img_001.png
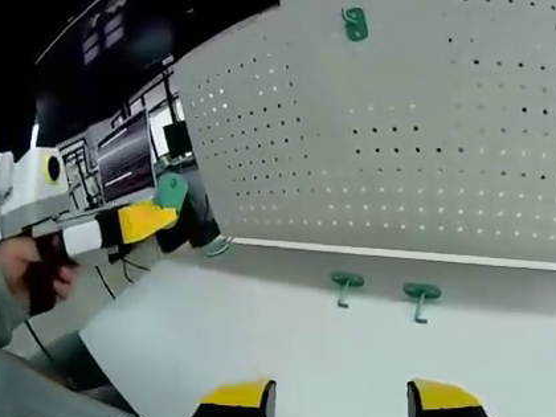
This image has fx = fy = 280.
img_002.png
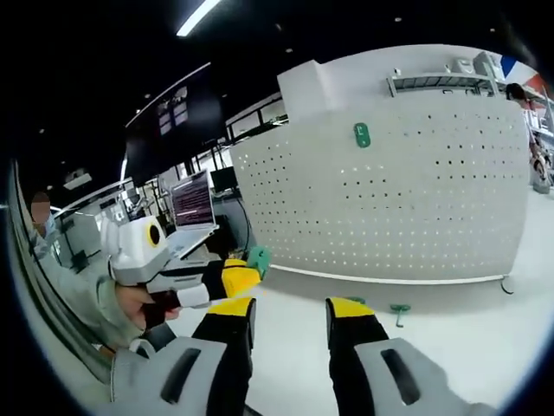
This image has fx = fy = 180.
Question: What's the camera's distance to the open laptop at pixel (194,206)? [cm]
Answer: 75.1 centimetres

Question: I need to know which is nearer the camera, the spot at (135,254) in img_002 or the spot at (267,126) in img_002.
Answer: the spot at (135,254) in img_002

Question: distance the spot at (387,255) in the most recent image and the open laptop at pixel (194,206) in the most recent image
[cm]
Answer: 76.2 centimetres

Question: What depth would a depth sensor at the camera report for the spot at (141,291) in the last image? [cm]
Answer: 13.5 centimetres

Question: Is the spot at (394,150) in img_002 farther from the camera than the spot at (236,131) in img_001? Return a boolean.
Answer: false

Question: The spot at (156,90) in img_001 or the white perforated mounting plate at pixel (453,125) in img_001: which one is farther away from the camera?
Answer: the spot at (156,90) in img_001

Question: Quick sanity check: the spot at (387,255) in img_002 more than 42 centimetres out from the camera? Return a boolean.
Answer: false

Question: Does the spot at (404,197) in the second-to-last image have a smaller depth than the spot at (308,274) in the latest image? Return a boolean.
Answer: true

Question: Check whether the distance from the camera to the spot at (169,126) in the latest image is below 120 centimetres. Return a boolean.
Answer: true

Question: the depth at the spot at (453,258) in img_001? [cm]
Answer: 31.5 centimetres

